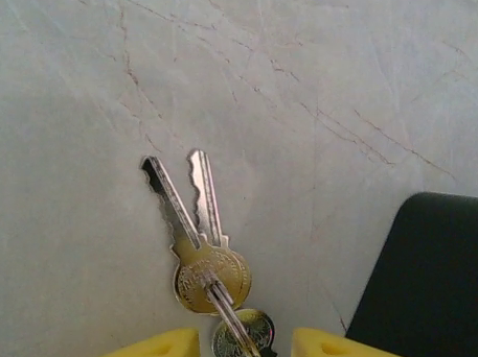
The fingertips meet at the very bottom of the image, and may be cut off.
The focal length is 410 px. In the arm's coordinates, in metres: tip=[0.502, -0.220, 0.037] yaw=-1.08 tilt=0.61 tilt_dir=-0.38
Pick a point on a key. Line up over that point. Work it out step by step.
Key: at (197, 256)
Spot straight below the gripper: (225, 332)
Error right in the picture ≈ -0.008 m
Error up in the picture ≈ 0.020 m
Picture right, in the arm's axes = (cos(yaw), sin(yaw)) = (cos(-1.08), sin(-1.08)) = (0.471, -0.882)
Picture up, in the arm's axes = (-sin(yaw), cos(yaw)) = (0.882, 0.471)
Move = error right × picture right + error up × picture up = -0.008 × (0.471, -0.882) + 0.020 × (0.882, 0.471) = (0.014, 0.016) m
Target = tip + move = (0.502, -0.220) + (0.014, 0.016) = (0.516, -0.204) m
Distance to move = √(0.014² + 0.016²) = 0.021 m
Already lined up (within 0.02 m)? 0.021 ≥ 0.02, so no
